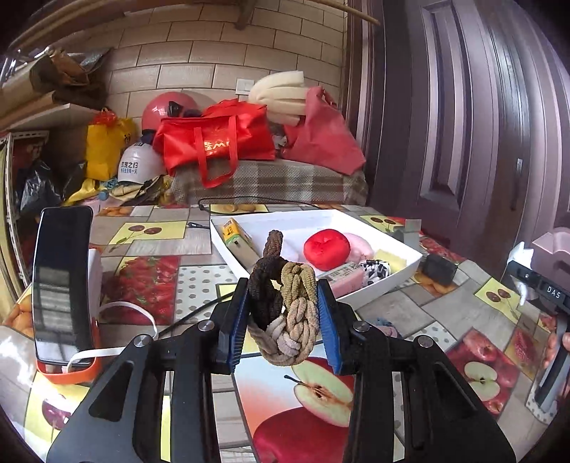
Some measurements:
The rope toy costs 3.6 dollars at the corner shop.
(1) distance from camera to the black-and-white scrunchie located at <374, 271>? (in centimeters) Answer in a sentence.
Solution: The distance from the camera to the black-and-white scrunchie located at <374, 271> is 28.0 cm.
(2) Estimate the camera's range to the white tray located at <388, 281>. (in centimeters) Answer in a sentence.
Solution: From the viewpoint of this photo, the white tray located at <388, 281> is 26.7 cm away.
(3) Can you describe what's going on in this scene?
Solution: A black gripper holds a knotted brown and beige rope-like item above a table with a fruit-patterned covering. A white tray of assorted small things sits behind it, and a phone-like device stands on the left. Bags are piled up in the background near a brick-patterned wall and a dark, curved-looking door.
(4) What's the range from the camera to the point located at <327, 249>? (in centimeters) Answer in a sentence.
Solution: In this image, the depth of the point located at <327, 249> is roughly 30.0 cm.
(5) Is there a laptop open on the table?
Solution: No, there isn't one.
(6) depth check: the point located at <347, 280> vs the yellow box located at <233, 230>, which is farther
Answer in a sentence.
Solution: Between the point located at <347, 280> and the yellow box located at <233, 230>, the one lying at greater depth is the yellow box.
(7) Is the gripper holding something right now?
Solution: Yes, a knotted rope-like item.
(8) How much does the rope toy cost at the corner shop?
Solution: 3.6 dollars
